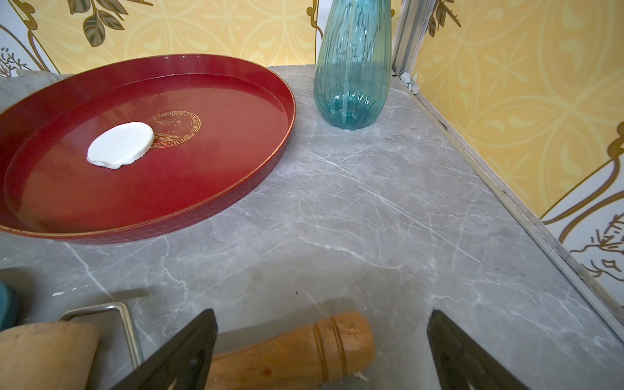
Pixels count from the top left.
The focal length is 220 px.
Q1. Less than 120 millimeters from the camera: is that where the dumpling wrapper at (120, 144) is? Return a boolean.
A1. False

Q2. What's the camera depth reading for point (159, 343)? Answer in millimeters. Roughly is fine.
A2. Around 135 millimeters

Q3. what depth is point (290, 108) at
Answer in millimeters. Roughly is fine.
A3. Around 272 millimeters

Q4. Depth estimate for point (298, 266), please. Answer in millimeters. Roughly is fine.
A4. Around 172 millimeters

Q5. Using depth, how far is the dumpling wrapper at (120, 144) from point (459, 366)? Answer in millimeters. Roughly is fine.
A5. Around 323 millimeters

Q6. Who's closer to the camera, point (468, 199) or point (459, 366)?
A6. Point (459, 366)

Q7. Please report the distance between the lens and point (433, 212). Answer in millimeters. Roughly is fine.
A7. Around 210 millimeters

